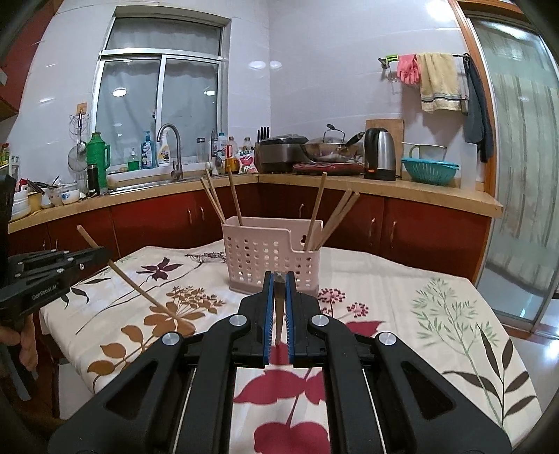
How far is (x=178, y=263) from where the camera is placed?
0.56m

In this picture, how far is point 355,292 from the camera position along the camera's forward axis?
421 millimetres

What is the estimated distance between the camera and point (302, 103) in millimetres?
1526

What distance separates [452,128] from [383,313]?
1100 mm

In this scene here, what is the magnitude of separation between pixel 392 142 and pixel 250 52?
161.9cm

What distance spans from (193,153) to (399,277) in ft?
5.51

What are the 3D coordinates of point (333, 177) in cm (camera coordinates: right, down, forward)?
(24.7, -21.9, 95.2)

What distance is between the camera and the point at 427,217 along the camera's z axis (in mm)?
574

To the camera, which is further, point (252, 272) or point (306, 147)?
point (306, 147)

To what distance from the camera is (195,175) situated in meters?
1.47

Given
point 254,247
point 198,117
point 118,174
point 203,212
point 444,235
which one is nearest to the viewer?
point 254,247

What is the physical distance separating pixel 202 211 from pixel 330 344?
102.4 cm

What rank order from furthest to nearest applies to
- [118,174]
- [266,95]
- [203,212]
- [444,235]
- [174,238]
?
[266,95], [118,174], [203,212], [174,238], [444,235]

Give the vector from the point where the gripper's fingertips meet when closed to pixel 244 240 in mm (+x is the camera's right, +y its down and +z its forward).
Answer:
(-67, -8, 264)

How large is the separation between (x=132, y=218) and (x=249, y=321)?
940 millimetres

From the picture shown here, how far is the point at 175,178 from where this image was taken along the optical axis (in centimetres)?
127.0

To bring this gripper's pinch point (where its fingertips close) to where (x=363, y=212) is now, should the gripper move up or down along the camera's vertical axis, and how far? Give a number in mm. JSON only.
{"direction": "up", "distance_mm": 84}

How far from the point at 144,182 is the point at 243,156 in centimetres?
71.9

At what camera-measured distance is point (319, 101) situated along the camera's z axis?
4.611 feet

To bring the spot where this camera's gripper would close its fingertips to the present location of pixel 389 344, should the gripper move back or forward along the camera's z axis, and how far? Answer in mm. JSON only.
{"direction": "back", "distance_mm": 71}

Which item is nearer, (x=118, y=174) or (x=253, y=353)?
(x=253, y=353)

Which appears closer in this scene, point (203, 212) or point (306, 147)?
point (203, 212)

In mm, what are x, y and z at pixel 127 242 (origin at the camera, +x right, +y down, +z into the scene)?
(-675, 79, 780)

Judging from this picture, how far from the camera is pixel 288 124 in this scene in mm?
1682

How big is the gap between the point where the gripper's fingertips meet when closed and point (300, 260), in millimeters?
254

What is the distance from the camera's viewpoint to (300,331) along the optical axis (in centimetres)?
7.3

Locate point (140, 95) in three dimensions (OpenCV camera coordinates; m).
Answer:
(-1.099, -1.020, 1.208)
